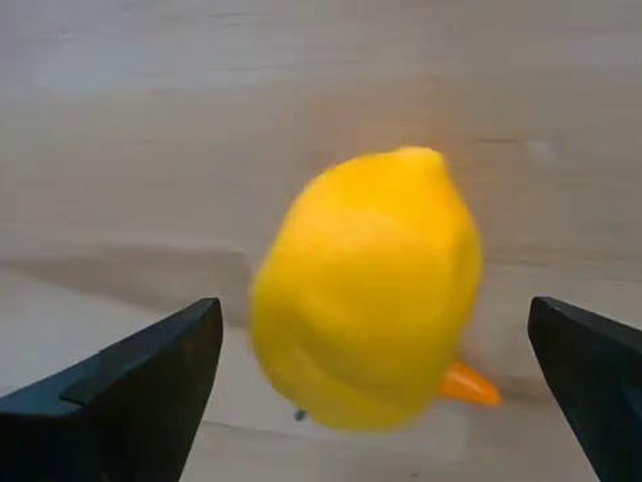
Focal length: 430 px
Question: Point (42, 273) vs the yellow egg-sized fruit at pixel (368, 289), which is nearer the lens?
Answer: the yellow egg-sized fruit at pixel (368, 289)

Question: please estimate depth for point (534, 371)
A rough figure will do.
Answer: ~128 mm

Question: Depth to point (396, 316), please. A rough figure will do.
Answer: ~78 mm

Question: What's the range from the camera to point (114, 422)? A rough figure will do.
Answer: ~65 mm

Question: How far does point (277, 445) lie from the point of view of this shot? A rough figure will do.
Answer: ~179 mm

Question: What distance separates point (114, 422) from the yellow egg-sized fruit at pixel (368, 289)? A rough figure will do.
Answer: ~45 mm

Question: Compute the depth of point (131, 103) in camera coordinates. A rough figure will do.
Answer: ~125 mm

